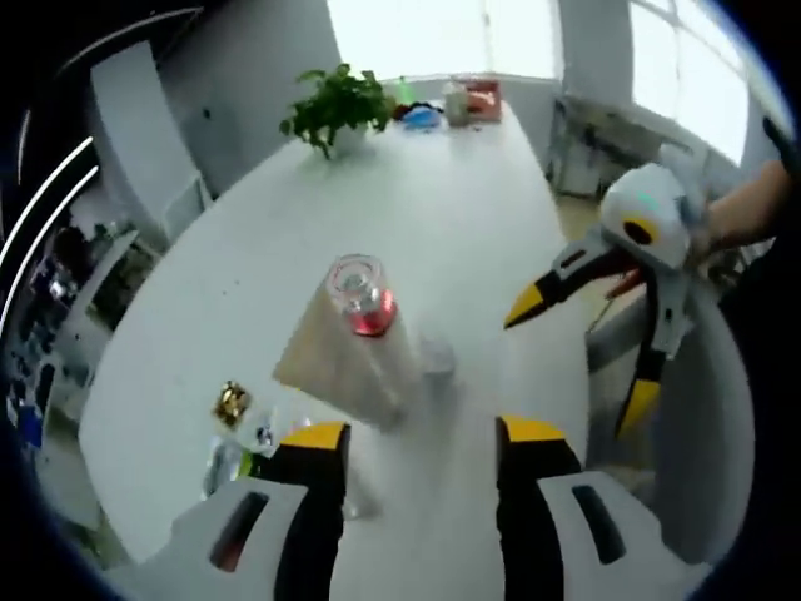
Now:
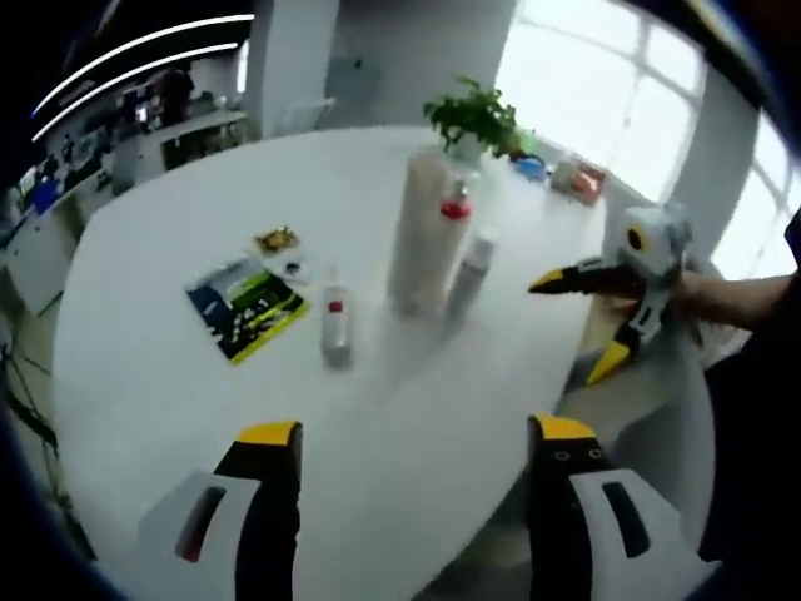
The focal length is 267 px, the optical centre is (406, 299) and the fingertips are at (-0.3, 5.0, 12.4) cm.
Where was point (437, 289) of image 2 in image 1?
[409, 382]
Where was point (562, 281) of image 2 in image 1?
[543, 302]
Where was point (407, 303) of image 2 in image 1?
[389, 415]
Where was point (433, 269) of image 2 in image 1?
[394, 374]
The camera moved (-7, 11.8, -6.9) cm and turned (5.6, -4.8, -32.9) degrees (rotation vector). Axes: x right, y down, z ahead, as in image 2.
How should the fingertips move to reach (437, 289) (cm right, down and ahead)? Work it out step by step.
Match in image 1: (409, 382)
Lens distortion: small
Corrected for the turn = (409, 382) rotated by (-5.6, 4.8, 32.9) degrees = (376, 404)
Shift in y = 404 − 289 = 115 px
Pixels from centre = 404 − 299 = 105 px
Depth = (focal length × move down − pixels from centre × move ahead) / shift = (267 × 11.8 − 105 × (-6.9)) / 115 = (3150.6 − (-724.5)) / 115 = 3875.1 / 115 = 33.7 cm
Right of the camera = (x − centre x) × depth / focal length = (437 − 406) × 33.7 / 267 = 3.9 cm
Down from the camera = (y − centre y) × depth / focal length = (289 − 299) × 33.7 / 267 = -1.3 cm
From the fingertips = (right, down, depth) − fingertips = (3.9, -1.3, 33.7) − (-0.3, 5.0, 12.4) = (4.2, -6.3, 21.3) cm
Would closing now pinch that exact spot? no
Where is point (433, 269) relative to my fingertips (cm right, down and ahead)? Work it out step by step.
Match in image 1: (394, 374)
Lens distortion: small
Corrected for the turn = (394, 374) rotated by (-5.6, 4.8, 32.9) degrees = (368, 388)
Shift in y = 388 − 269 = 119 px
Pixels from centre = 388 − 299 = 89 px
Depth = (focal length × move down − pixels from centre × move ahead) / shift = (267 × 11.8 − 89 × (-6.9)) / 119 = (3150.6 − (-614.1)) / 119 = 3764.7 / 119 = 31.6 cm
Right of the camera = (x − centre x) × depth / focal length = (433 − 406) × 31.6 / 267 = 3.2 cm
Down from the camera = (y − centre y) × depth / focal length = (269 − 299) × 31.6 / 267 = -3.6 cm
From the fingertips = (right, down, depth) − fingertips = (3.2, -3.6, 31.6) − (-0.3, 5.0, 12.4) = (3.5, -8.6, 19.2) cm
Would closing now pinch that exact spot? no
